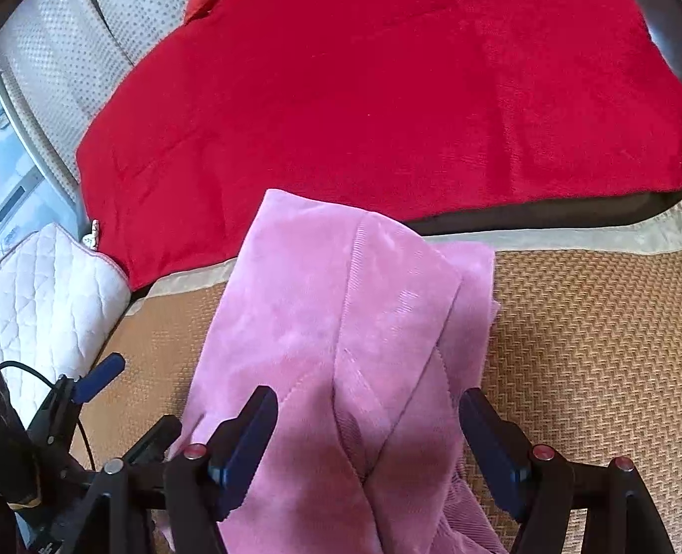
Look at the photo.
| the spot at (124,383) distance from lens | 35.9 cm |
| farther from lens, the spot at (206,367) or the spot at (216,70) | the spot at (216,70) |
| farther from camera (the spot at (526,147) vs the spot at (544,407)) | the spot at (526,147) |
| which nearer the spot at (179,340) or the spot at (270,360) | the spot at (270,360) |
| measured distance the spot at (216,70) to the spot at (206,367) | 48.0 cm |
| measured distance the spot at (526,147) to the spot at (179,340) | 48.6 cm |
